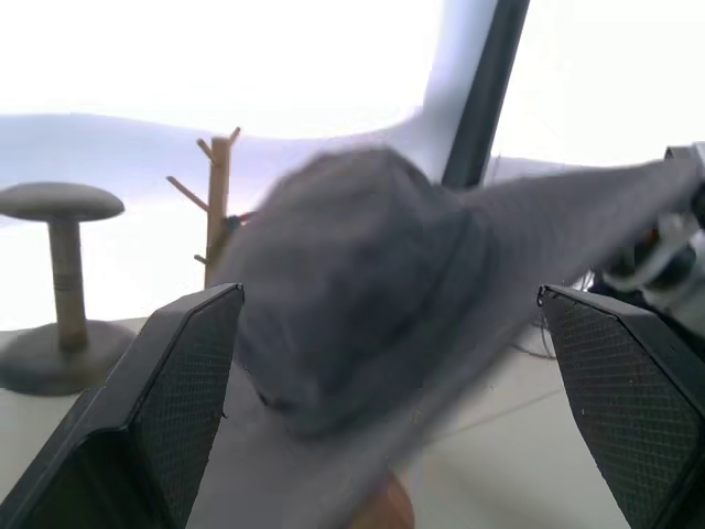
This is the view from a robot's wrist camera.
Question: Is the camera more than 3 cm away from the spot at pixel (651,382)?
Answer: Yes

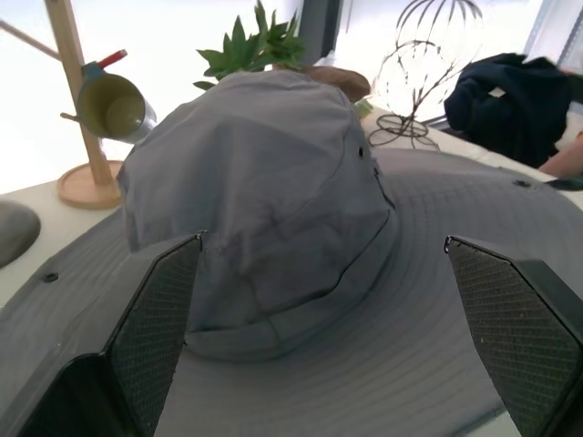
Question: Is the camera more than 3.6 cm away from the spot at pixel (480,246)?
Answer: Yes

